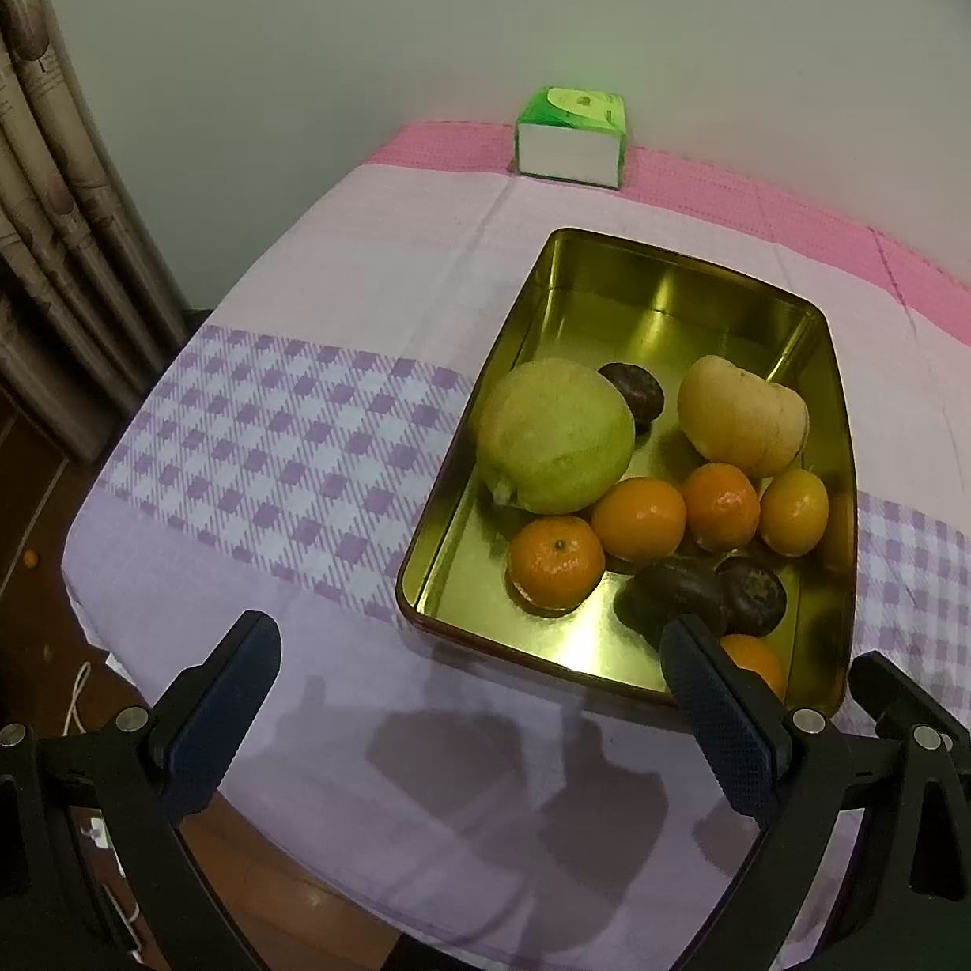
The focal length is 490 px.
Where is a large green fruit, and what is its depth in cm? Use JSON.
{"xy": [556, 426], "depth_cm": 17.3}
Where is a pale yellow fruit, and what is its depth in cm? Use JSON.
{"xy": [749, 423], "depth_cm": 18.1}
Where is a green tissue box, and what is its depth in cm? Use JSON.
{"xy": [569, 134], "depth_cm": 33.3}
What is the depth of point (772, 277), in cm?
30.7
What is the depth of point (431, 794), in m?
0.164
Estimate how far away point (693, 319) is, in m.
0.275
